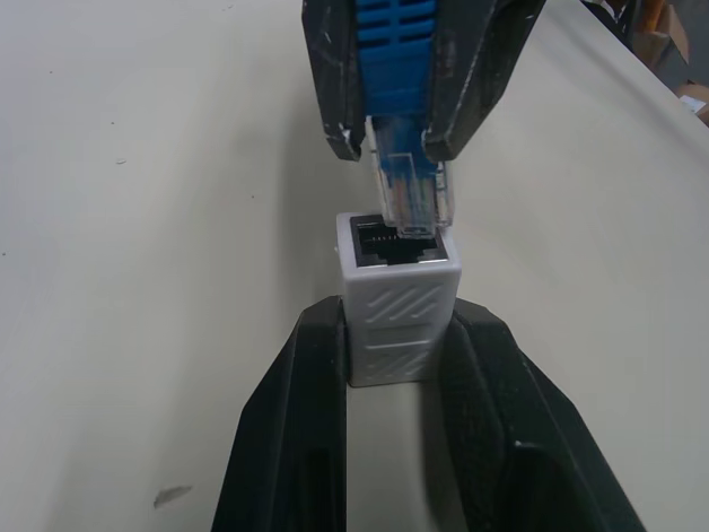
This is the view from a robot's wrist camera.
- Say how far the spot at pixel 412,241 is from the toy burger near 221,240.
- I can't answer that: there isn't a toy burger in the photo.
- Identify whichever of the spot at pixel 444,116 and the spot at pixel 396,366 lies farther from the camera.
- I think the spot at pixel 396,366.
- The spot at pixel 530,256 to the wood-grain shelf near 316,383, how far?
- This photo doesn't show any wood-grain shelf.
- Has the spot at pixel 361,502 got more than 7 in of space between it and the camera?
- No
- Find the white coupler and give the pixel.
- 396,298
